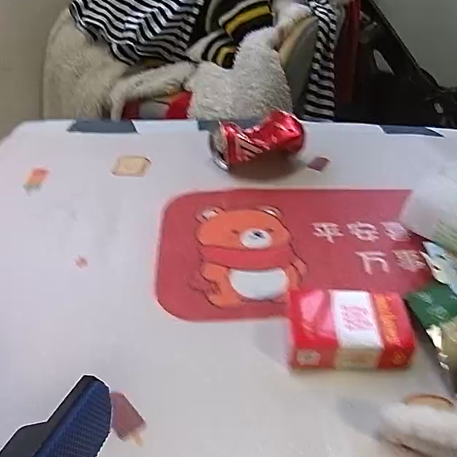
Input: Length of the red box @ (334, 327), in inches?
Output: 3.5 in
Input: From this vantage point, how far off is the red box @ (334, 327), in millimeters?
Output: 306 mm
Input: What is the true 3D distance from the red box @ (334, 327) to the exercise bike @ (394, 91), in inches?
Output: 39.2 in
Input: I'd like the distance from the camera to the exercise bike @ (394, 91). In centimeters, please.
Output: 114.0 cm
